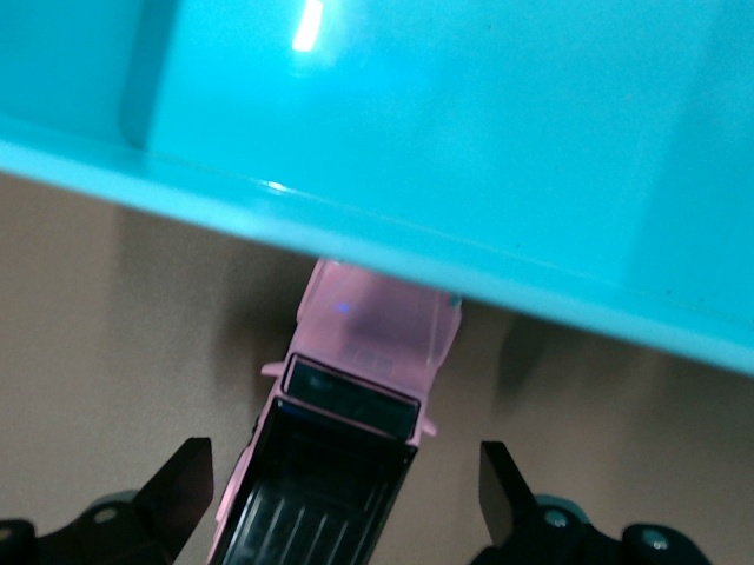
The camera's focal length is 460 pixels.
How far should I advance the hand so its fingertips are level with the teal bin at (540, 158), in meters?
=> 0.016 m
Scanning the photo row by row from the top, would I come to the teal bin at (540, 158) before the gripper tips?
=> yes
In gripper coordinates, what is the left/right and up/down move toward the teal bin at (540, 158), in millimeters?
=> 70 mm to the right, 105 mm up
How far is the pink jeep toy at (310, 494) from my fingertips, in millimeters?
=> 37 mm
